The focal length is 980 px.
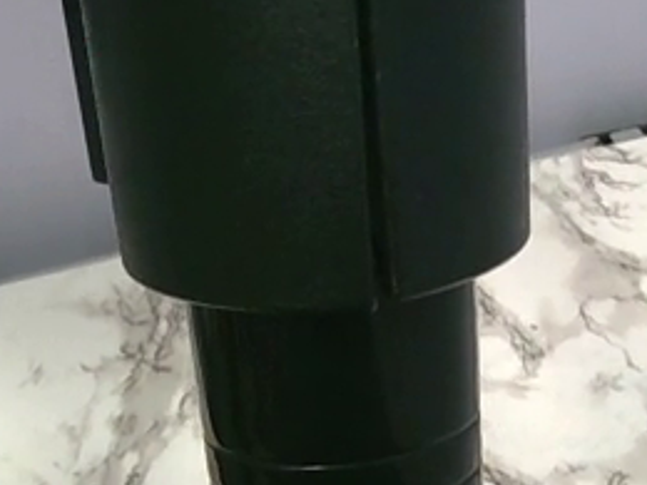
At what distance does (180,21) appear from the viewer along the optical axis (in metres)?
0.09

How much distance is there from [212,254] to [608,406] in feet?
1.35

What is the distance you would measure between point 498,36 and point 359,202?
0.02 metres

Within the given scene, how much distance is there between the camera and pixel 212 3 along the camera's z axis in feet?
0.27

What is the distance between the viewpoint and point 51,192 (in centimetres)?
62.9

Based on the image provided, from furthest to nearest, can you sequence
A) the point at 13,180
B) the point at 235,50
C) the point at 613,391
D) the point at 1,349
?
1. the point at 13,180
2. the point at 1,349
3. the point at 613,391
4. the point at 235,50

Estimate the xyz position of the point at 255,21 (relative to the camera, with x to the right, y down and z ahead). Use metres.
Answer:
(-0.005, -0.017, 0.082)

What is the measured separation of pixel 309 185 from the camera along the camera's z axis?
84 millimetres

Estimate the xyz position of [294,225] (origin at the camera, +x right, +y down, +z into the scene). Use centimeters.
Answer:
(-0.2, -0.1, 8.6)

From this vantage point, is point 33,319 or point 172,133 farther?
point 33,319

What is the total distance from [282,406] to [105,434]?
0.43 m

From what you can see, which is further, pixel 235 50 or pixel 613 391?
pixel 613 391

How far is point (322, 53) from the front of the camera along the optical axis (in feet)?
0.27

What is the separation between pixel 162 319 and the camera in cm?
56.5

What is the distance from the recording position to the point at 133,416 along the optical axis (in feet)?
1.67

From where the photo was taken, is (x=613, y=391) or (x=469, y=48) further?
(x=613, y=391)

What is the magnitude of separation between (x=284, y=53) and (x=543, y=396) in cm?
41.9

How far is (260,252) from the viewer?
0.286 feet

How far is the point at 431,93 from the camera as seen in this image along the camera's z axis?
8.6cm

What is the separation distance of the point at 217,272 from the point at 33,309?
1.726 ft

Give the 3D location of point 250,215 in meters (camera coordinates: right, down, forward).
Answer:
(-0.006, -0.002, 0.087)

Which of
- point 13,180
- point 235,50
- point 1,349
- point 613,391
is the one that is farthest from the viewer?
point 13,180
